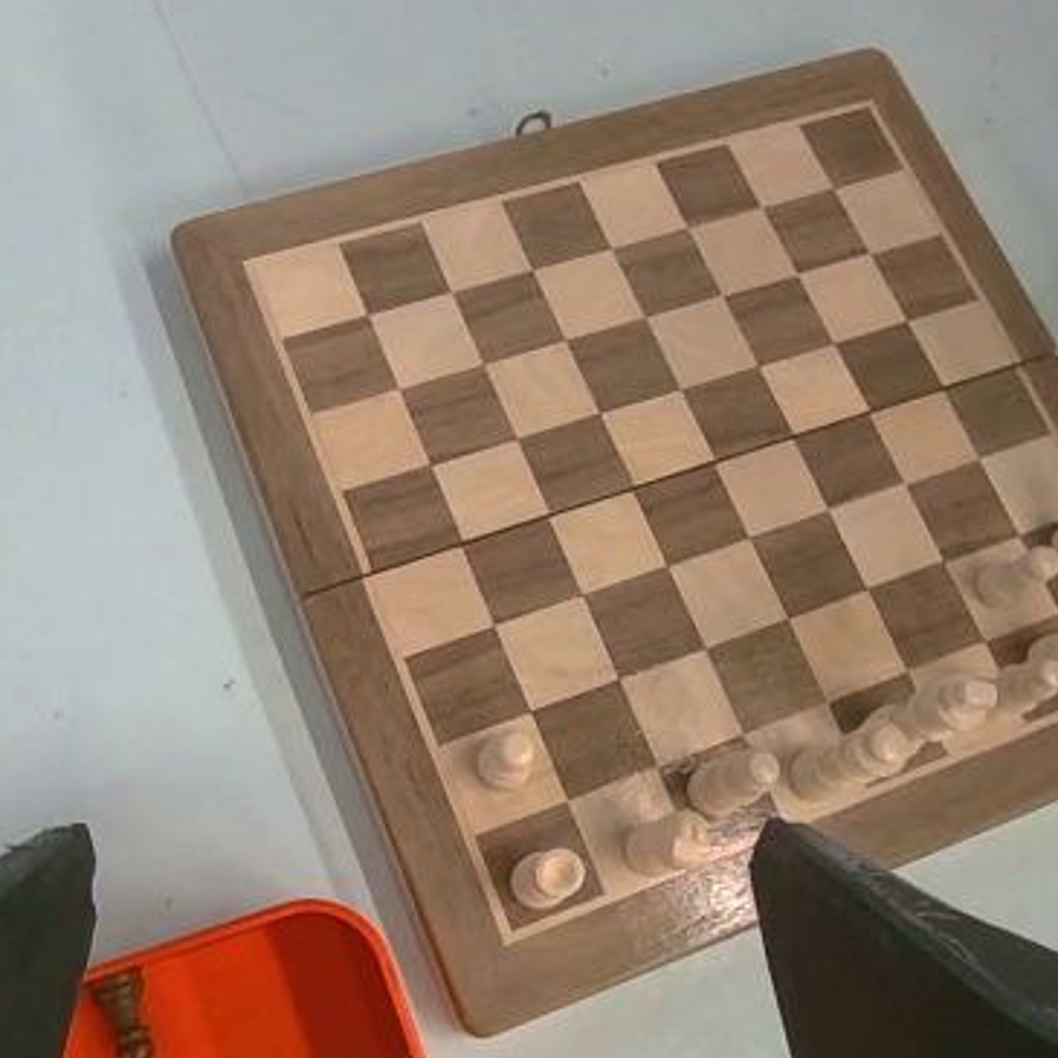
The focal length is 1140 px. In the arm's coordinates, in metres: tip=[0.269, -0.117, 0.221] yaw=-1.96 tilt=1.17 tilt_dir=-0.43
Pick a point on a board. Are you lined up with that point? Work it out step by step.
Board: at (662, 424)
Spot straight below the gripper: (381, 927)
Error right in the picture: about 0.095 m
Error up in the picture: about 0.170 m
Picture right, in the arm's axes = (cos(yaw), sin(yaw)) = (cos(-1.96), sin(-1.96)) = (-0.379, -0.925)
Picture up, in the arm's axes = (-sin(yaw), cos(yaw)) = (0.925, -0.379)
Move = error right * picture right + error up * picture up = 0.095 * (-0.379, -0.925) + 0.170 * (0.925, -0.379) = (0.121, -0.152) m
Goal = tip + move = (0.269, -0.117) + (0.121, -0.152) = (0.390, -0.269) m
Length of the move = sqrt(0.121^2 + (-0.152)^2) = 0.194 m
Lined up (within 0.02 m)? 0.194 >= 0.02, so no
